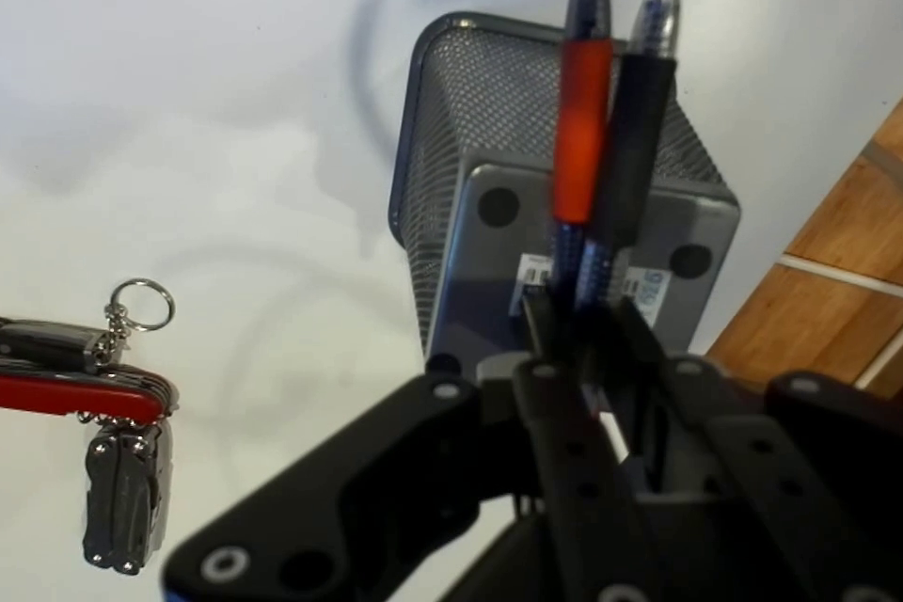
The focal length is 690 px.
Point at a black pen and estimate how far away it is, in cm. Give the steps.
Position in the image: (646, 62)
Endpoints: (606, 133), (657, 143)
Size in the image = √((657 - 606)² + (143 - 133)²) = 52 px
Actual size ≈ 1.1 cm
Depth = focal length × actual size / size in the image = 690 × 1.1 / 52 = 14.6 cm
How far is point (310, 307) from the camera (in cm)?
30.6
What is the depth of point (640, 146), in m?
0.14
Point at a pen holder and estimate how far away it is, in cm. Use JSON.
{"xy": [470, 194], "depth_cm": 15.9}
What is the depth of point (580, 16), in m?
0.14
